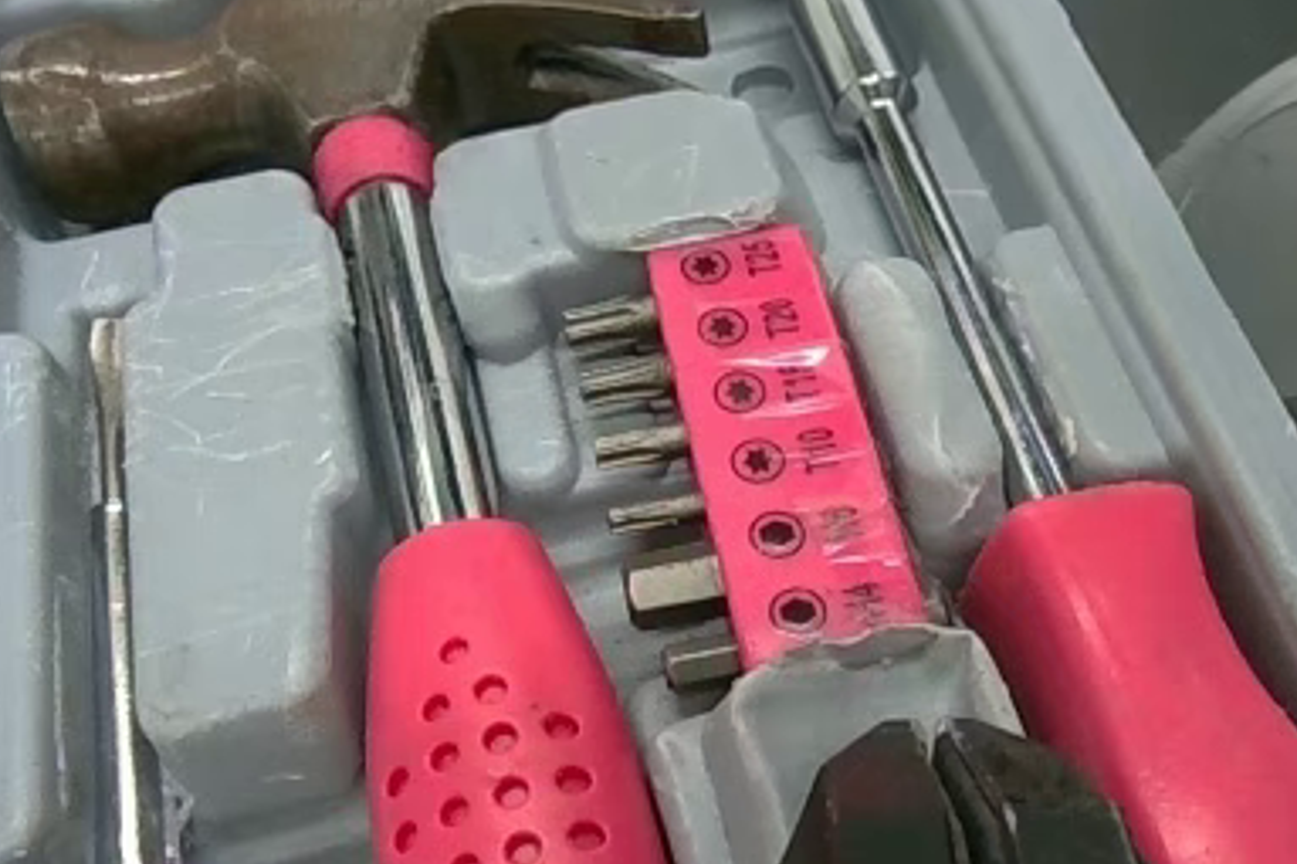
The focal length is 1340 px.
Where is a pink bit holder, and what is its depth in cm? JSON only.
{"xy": [763, 428], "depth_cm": 11.3}
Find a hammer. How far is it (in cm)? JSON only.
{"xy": [458, 831], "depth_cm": 9.6}
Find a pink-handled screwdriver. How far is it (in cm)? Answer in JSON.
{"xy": [1224, 831], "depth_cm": 9.2}
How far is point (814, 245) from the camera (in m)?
0.129
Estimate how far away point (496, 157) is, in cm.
12.9
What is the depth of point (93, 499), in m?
0.114
